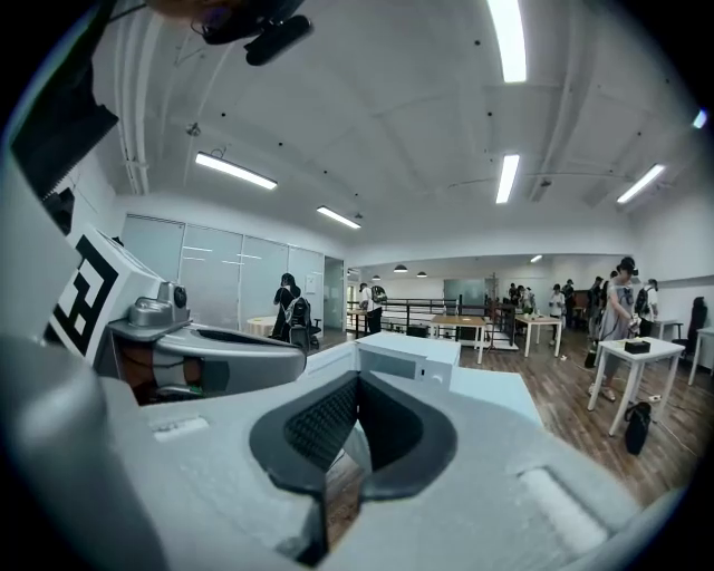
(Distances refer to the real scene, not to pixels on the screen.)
distance between the spot at [459, 209] and the spot at [470, 238]	0.73 m.
distance between the spot at [237, 229] and the spot at [486, 228]	5.11 m.
distance between the spot at [317, 310] and the spot at [495, 206]	4.84 m.
the spot at [237, 229] observed depth	2.71 m.
distance camera to the spot at [470, 238]	3.25 m.
estimated depth of the spot at [317, 310]	4.14 m.
depth at the spot at [208, 277]	2.34 m.
